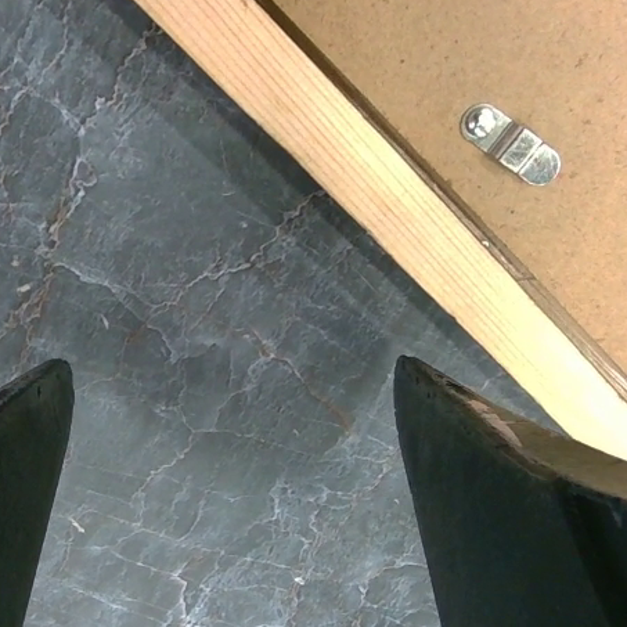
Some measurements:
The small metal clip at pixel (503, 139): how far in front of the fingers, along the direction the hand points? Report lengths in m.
0.019 metres
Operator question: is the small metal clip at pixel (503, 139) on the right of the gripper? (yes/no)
Yes
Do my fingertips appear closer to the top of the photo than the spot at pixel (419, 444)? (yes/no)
Yes
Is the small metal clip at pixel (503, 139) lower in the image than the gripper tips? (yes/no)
No
